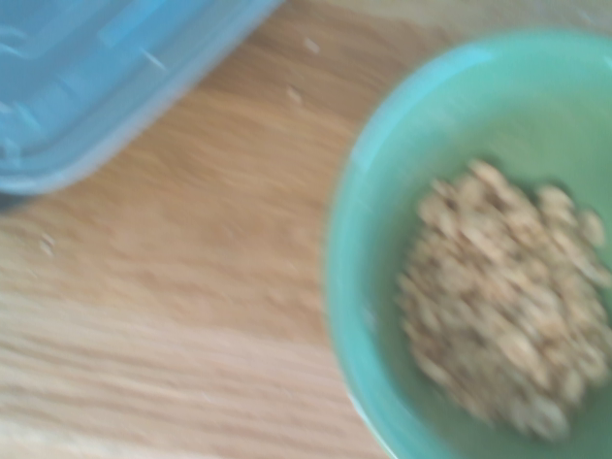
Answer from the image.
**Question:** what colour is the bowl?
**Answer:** green

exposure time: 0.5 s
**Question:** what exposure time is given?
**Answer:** 0.5 s

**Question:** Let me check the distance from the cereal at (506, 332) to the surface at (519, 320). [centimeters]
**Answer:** 0.8 cm

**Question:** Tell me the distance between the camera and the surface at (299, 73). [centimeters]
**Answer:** 25.8 cm

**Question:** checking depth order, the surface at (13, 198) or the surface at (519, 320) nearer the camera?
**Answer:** the surface at (13, 198)

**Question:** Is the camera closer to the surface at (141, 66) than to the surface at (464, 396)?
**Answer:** yes

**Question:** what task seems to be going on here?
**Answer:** it looks like dry food is being handled or moved between containers, though the photo alone doesn't make it certain.

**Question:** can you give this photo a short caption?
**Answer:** blurry bowl of tan pieces on a wooden surface

